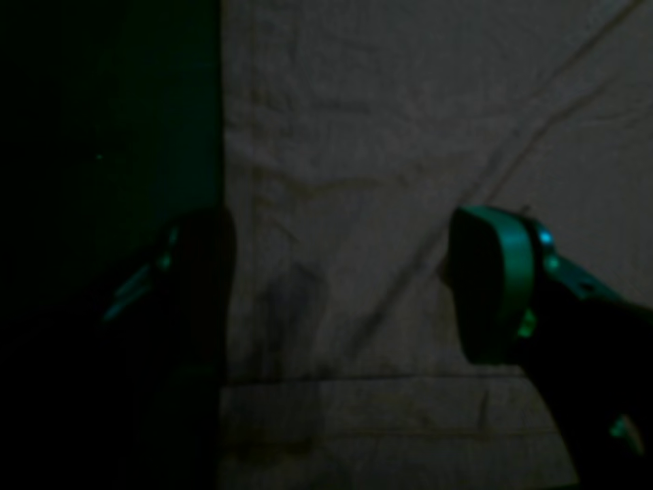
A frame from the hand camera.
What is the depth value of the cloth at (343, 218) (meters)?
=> 0.201 m
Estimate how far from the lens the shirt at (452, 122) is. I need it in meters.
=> 0.212 m
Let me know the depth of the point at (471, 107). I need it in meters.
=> 0.213 m
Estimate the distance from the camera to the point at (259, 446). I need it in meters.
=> 0.194 m
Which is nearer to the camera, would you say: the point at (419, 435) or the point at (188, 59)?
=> the point at (188, 59)
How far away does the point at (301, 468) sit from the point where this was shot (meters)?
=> 0.200 m
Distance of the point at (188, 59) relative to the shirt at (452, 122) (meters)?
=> 0.144 m
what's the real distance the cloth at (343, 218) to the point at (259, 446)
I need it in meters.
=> 0.128 m
